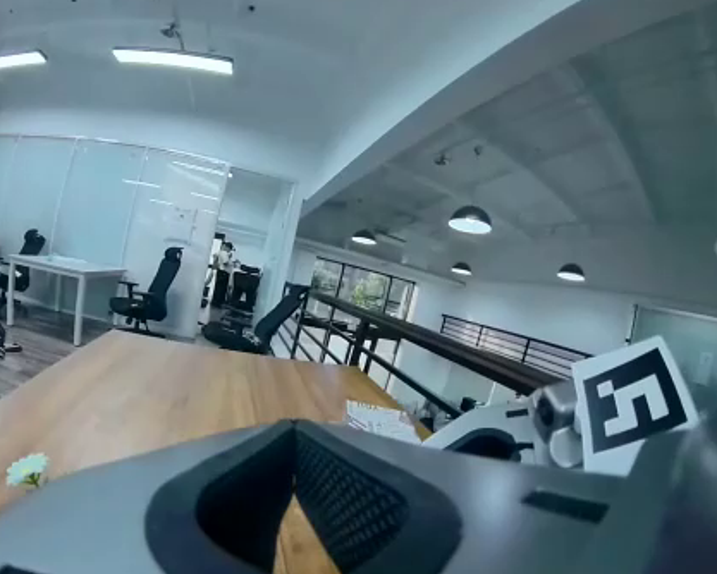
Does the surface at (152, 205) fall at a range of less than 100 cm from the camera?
No.
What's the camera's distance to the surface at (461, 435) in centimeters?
19 cm from the camera.
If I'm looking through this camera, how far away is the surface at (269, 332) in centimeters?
I'd say 210 cm.
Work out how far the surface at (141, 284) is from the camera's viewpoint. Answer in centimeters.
It's roughly 240 cm from the lens.
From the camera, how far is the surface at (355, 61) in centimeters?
Depth: 217 cm.
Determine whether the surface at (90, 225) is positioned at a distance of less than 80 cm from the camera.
No.
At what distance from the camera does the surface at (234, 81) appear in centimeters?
Estimated at 226 cm.
